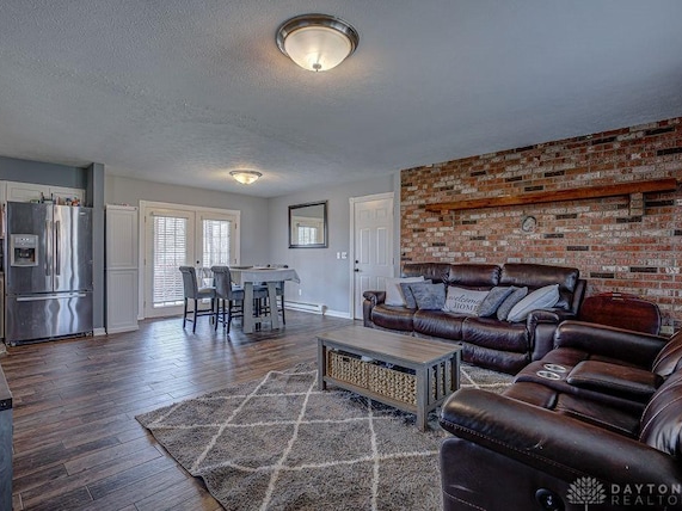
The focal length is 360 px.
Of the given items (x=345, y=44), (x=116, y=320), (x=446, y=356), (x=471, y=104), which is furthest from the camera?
(x=116, y=320)

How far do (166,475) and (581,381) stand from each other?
2.15 m

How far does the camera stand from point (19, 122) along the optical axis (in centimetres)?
339

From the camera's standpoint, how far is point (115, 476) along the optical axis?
1.85 m

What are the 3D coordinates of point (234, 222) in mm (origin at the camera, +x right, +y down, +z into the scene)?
(-2202, -680, 7445)

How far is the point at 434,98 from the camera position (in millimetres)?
3021

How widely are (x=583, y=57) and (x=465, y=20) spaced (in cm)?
99

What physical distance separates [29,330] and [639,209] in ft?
22.9

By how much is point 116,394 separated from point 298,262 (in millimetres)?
4778

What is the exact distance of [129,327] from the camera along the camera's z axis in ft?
17.3

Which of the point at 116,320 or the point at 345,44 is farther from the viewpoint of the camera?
the point at 116,320

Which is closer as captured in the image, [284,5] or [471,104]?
[284,5]

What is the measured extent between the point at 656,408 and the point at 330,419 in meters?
1.81

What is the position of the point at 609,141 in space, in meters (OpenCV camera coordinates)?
(2.76, -1.17, 3.87)

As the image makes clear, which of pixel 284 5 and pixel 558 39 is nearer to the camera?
pixel 284 5

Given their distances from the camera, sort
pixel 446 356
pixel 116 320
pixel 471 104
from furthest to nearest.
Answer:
1. pixel 116 320
2. pixel 471 104
3. pixel 446 356

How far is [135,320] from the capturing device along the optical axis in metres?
5.35

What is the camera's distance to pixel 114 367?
3.57 metres

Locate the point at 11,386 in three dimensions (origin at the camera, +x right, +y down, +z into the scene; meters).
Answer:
(-2.82, 1.12, 3.00)

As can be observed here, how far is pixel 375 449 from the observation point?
7.07 feet

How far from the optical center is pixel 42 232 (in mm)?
4507

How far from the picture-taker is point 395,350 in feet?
8.76

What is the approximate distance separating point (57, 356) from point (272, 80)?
3.77m
